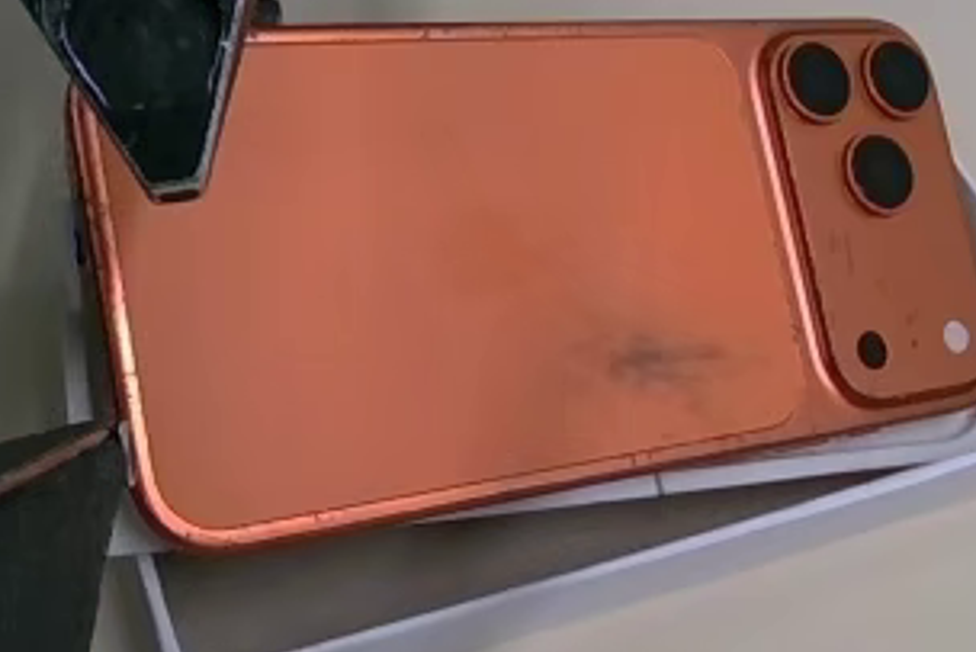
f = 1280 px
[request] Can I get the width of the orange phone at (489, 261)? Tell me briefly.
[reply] About 7.6 centimeters, judging by the image.
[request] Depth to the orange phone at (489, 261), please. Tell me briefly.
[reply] Looks like 20.1 centimeters.
